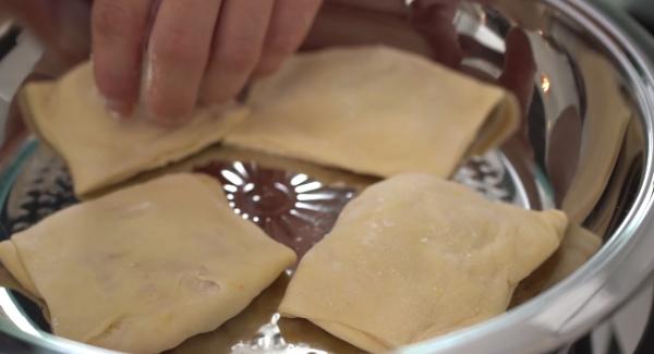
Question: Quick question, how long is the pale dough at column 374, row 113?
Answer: 10.5 cm.

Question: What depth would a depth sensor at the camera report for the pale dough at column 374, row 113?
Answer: 56.0 cm.

